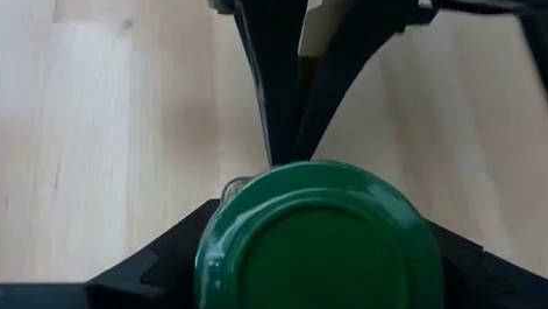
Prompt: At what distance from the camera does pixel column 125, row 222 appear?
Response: Maybe 0.186m.

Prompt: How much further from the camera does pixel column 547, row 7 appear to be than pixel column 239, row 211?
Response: It's 0.054m farther away.

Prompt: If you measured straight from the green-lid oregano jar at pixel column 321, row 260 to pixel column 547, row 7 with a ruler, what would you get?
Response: Approximately 0.117m.

